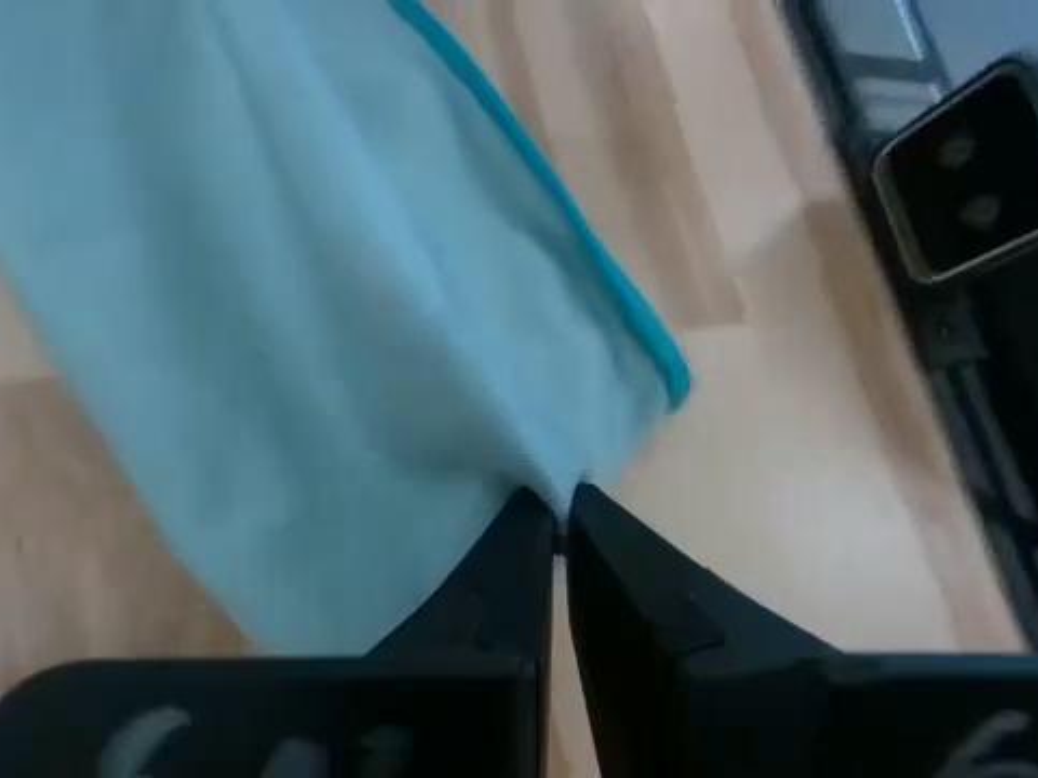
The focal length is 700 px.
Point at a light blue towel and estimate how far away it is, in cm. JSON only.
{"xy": [355, 336], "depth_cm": 13.1}
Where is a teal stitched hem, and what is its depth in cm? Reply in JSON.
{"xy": [639, 314], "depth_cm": 16.6}
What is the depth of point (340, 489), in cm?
12.6
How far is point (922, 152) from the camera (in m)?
0.192
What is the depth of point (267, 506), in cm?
12.5
